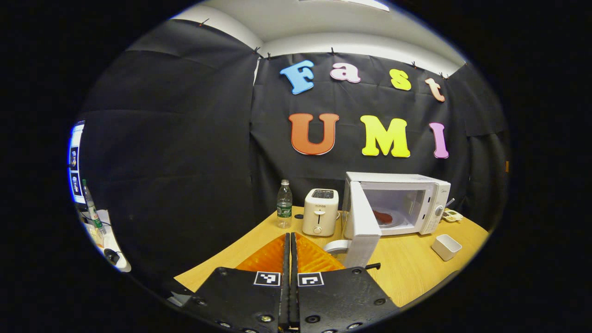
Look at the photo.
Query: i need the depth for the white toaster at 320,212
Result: 448 millimetres
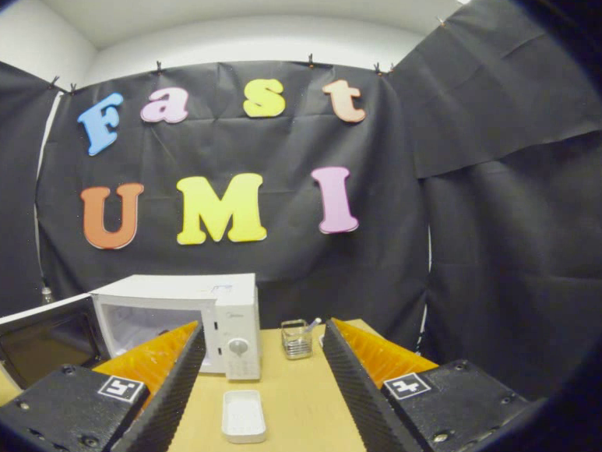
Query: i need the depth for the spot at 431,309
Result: 937 millimetres
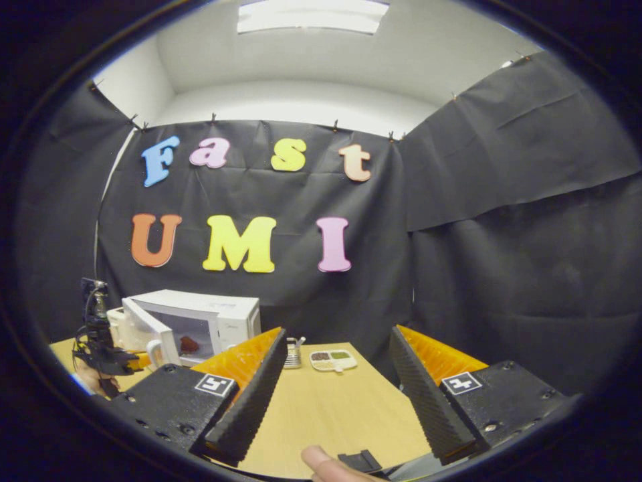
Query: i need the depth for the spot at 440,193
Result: 852 millimetres
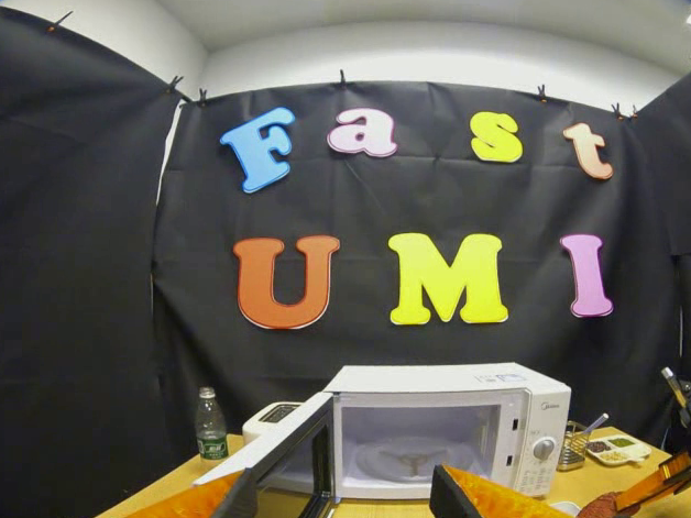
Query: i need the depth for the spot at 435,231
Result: 995 millimetres
